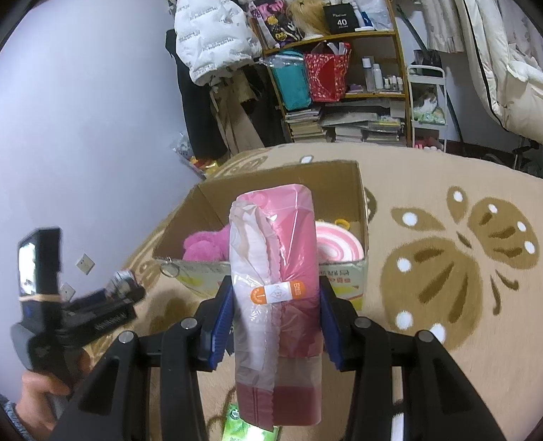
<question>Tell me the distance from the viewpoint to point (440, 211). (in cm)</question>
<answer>27.9 cm</answer>
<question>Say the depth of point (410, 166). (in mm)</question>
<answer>387 mm</answer>
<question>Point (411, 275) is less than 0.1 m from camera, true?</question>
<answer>no</answer>
